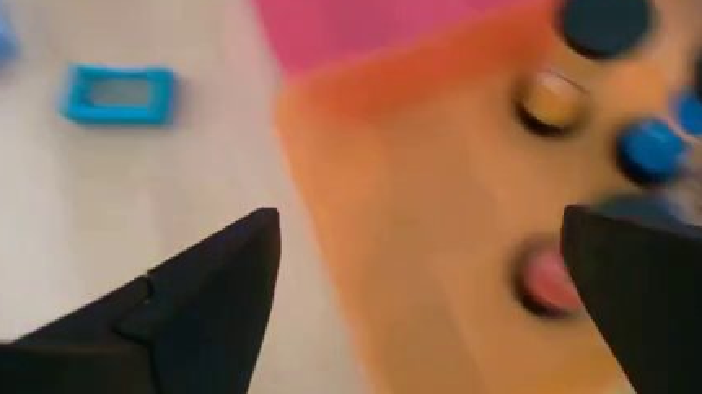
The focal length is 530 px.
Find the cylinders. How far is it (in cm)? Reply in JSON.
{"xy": [649, 144], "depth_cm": 29.7}
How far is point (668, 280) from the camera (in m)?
0.074
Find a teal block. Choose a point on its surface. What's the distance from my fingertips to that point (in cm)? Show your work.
Where the fingertips would meet: pixel (429, 232), depth ≈ 10.9 cm
Teal block: pixel (118, 95), depth ≈ 33.1 cm
Forward = object depth − fingertip depth = 33.1 − 10.9 = 22.2 cm
Right of the fingertips ≈ -17.4 cm
Down from the fingertips ≈ -4.8 cm
Total distance = √(forward² + right² + down²) = √(22.2² + (-17.4)² + (-4.8)²) = 28.6 cm
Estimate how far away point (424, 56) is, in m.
0.291
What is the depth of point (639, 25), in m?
0.238
